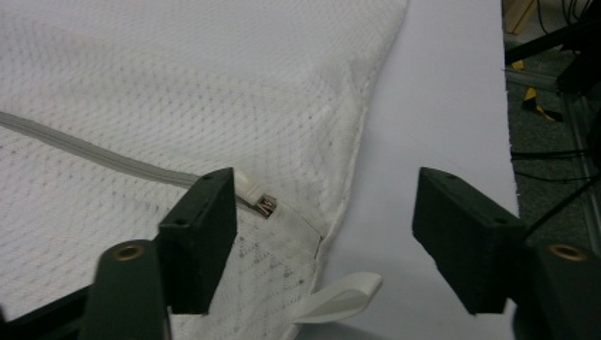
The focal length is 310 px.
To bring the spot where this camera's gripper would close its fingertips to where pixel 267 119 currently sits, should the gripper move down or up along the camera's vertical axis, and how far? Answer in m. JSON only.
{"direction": "up", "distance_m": 0.036}

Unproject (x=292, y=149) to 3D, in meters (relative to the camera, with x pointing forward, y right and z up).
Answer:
(0.170, -0.004, 0.011)

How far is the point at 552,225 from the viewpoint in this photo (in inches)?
32.41

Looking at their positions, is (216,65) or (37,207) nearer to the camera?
(37,207)

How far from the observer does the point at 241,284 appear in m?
0.131

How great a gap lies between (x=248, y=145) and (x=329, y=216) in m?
0.060

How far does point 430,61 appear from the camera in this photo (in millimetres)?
220

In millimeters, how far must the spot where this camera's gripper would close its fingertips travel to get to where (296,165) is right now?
54

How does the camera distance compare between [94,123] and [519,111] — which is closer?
[94,123]

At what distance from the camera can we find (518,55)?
41.55 inches

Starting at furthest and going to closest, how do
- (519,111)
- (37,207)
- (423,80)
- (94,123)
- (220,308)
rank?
(519,111) > (423,80) > (94,123) > (37,207) > (220,308)

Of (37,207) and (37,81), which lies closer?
(37,207)

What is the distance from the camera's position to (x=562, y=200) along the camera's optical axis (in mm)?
859

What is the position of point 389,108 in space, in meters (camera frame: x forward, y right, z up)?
(0.194, 0.056, 0.039)

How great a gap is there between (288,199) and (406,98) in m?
0.106

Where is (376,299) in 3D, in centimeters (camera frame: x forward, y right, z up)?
(13.2, 3.3, -5.6)

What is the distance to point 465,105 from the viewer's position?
0.642 ft

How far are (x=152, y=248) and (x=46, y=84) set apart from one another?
0.643 ft

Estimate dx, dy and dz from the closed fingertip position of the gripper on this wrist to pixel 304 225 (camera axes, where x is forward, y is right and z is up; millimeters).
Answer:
(33, -7, -20)

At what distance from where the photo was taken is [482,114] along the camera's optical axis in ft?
0.631

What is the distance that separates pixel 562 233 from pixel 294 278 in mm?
980

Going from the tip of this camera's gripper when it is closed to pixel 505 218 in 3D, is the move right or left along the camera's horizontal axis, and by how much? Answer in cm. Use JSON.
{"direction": "right", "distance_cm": 3.7}

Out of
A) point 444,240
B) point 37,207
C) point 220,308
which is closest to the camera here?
point 444,240

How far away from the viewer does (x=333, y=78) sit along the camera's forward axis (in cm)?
20.2

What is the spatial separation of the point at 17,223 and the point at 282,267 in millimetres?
133

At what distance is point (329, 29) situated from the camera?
24.1 cm

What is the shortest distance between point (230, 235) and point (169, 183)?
0.276ft
